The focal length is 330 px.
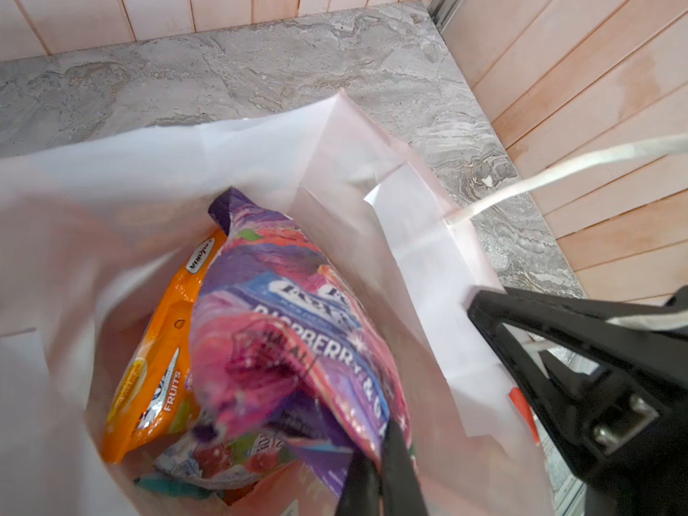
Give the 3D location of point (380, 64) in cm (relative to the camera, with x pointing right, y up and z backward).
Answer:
(5.7, 27.2, -48.7)

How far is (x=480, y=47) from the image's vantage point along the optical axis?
55.9 cm

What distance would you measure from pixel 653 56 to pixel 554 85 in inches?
4.96

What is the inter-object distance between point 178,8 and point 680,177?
26.02 inches

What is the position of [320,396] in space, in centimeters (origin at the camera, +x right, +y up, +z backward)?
(-0.5, -3.3, -8.4)

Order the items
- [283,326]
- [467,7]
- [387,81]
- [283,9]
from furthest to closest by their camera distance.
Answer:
[467,7]
[387,81]
[283,9]
[283,326]

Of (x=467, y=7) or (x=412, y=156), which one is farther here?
(x=467, y=7)

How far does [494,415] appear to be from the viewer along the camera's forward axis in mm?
151

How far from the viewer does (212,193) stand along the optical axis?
0.173 metres

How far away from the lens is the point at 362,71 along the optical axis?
473mm

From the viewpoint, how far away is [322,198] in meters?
0.208

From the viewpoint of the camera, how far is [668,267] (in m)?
0.452

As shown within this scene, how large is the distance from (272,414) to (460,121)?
1.741 feet

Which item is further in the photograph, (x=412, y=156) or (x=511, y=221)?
(x=511, y=221)

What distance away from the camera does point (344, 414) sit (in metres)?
0.080

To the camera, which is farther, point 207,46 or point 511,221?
point 511,221

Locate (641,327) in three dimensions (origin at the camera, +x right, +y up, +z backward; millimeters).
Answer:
(108, -24, -107)

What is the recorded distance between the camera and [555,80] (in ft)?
1.582

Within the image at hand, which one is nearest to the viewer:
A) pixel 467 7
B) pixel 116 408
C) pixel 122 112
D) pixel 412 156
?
pixel 412 156

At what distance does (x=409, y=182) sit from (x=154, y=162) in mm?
105

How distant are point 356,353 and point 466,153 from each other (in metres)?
0.486

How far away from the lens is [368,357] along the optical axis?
0.093m

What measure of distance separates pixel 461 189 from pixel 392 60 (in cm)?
21.5
